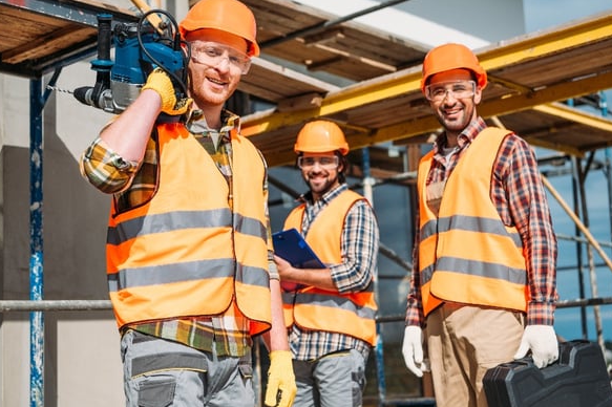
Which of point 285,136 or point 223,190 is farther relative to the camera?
point 285,136

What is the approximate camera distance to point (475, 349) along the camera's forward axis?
11.6ft

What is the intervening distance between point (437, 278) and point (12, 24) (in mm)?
2366

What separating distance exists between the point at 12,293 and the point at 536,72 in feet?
11.6

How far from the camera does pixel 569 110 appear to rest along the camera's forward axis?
743 centimetres

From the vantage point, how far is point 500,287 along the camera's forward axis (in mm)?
3555

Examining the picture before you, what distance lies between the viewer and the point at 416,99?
19.6ft

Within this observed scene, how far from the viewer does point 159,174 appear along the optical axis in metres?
2.61

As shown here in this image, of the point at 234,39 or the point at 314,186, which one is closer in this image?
the point at 234,39

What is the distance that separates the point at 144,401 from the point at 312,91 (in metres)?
3.85

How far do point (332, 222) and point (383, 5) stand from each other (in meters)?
2.27

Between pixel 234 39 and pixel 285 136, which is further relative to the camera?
pixel 285 136

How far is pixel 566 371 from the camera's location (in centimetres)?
326

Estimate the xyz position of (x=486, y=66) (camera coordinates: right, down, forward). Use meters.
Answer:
(1.13, -0.86, 5.42)

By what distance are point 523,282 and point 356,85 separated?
259 centimetres

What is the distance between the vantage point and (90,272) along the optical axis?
17.5ft

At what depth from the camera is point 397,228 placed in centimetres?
972

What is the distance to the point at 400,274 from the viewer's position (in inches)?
372

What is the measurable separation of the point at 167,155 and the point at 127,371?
0.66 m

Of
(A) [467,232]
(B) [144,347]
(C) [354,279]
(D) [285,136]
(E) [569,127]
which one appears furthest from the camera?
(E) [569,127]

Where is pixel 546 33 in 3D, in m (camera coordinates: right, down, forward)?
(1.43, -1.02, 5.17)

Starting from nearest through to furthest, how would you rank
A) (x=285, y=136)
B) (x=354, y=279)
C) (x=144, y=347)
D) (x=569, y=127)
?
(x=144, y=347)
(x=354, y=279)
(x=285, y=136)
(x=569, y=127)

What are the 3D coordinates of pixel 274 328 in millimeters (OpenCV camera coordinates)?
(-108, 429, 2953)
